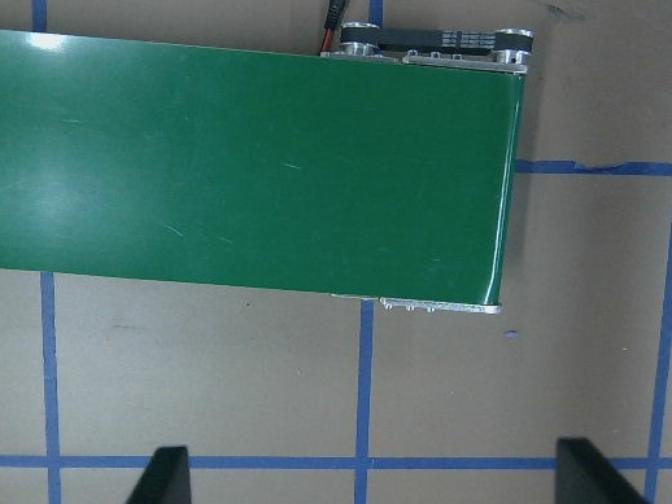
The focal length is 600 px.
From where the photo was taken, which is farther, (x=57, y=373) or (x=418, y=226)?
(x=57, y=373)

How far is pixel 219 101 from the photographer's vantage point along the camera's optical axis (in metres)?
0.373

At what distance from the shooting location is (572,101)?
44.8 centimetres

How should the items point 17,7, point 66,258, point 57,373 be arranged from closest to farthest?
point 66,258
point 17,7
point 57,373

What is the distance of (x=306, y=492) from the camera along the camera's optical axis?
49.2 cm

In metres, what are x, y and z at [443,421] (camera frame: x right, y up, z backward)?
(0.086, -0.136, -0.487)

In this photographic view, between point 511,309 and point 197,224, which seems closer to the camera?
point 197,224

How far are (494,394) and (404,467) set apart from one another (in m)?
0.094

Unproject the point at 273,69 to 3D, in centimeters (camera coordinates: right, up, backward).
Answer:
(-3.9, 11.4, -37.0)

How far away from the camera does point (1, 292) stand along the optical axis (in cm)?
45.3

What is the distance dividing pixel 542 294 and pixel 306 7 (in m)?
0.283

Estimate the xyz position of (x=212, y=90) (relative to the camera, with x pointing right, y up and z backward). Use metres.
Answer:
(-0.078, 0.102, -0.371)

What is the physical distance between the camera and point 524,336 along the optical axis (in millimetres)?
477

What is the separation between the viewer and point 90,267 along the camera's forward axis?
0.385 m

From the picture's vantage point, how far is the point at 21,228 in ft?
1.249

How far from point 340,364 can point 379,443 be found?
73 mm

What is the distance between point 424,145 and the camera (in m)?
0.382

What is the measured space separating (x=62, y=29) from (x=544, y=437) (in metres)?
0.484

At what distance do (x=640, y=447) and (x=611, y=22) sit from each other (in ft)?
1.110

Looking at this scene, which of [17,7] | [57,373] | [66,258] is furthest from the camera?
[57,373]

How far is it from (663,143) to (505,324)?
183 millimetres

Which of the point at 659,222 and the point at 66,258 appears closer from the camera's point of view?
the point at 66,258

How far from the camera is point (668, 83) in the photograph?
0.448 metres
